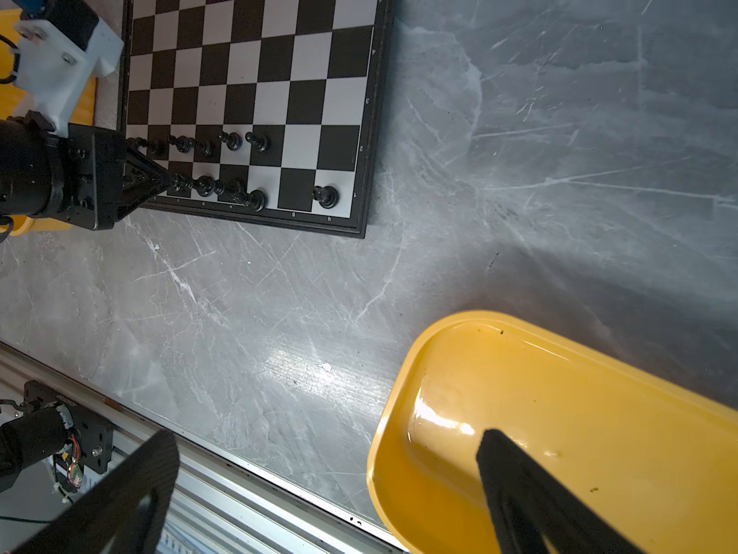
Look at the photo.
Operator: How far are the pincers' tips from the board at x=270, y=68?
Robot: 29.8 cm
Operator: how far do my fingers have to go to hit the yellow tray at x=670, y=464, each way
Robot: right by 22.8 cm; down by 11.2 cm; forward by 6.4 cm
Operator: Exercise: find the lateral displacement from the fingertips to the black chessman at x=326, y=195.
Robot: right by 0.2 cm
Operator: I want to know how far the black chessman at x=326, y=195 is from the camera.
Robot: 25.3 cm
Operator: wrist camera vertical offset from the tool axis to the black chessman at x=326, y=195
Robot: up by 2.3 cm
